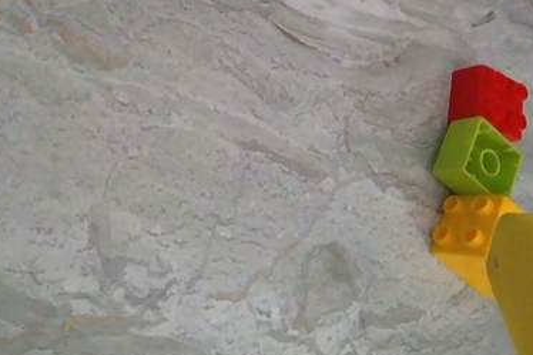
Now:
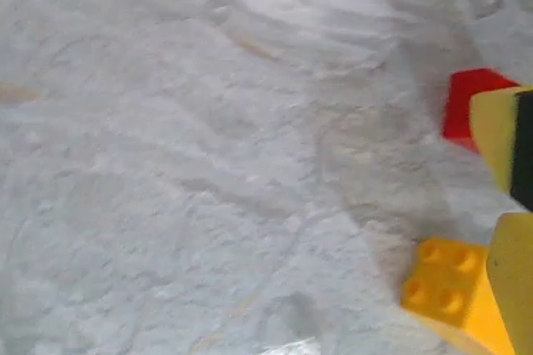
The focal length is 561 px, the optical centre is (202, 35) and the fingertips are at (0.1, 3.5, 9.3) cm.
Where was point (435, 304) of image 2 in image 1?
[461, 241]
